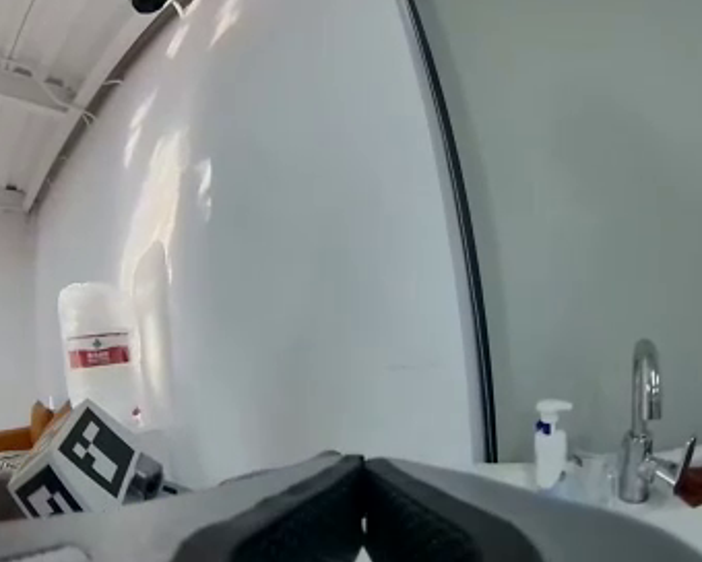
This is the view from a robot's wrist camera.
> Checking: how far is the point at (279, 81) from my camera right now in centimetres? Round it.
It's roughly 82 cm from the lens.
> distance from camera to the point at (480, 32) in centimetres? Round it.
The camera is 73 cm from the point at (480, 32).
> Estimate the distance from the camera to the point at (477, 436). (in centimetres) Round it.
About 54 cm from the camera.
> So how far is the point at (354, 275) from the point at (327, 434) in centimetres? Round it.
Roughly 36 cm in a straight line.
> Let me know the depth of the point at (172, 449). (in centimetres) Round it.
It's roughly 95 cm from the lens.
